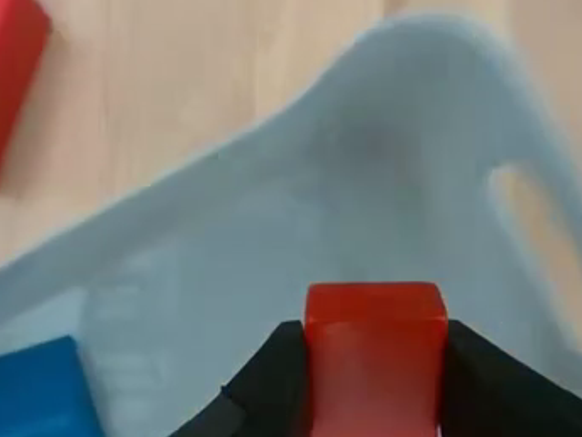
Let me know the depth of the grey tray at (449, 131). Report lengths in centimetres. Digits only.
21.5

Quick check: how far is the spot at pixel (305, 202) from the grey tray at (449, 131)? Report lengths in centimetres. Digits only.
6.5

Can you tell how far the spot at pixel (41, 22) is from the camera? Report lengths in centimetres. Digits only.
19.2

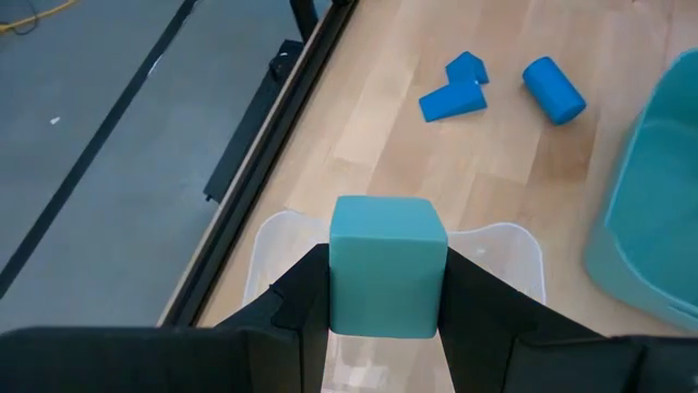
Let me know the depth of the cyan block at (387, 265). Report lengths in centimetres. Digits only.
8.7

Quick check: how far is the cyan block at (387, 265) from the spot at pixel (641, 317)? Report lengths in centimetres. Digits only.
30.4

Can you tell how far the spot at pixel (349, 376) is from the camera? Report lengths in centimetres. Digits only.
29.7

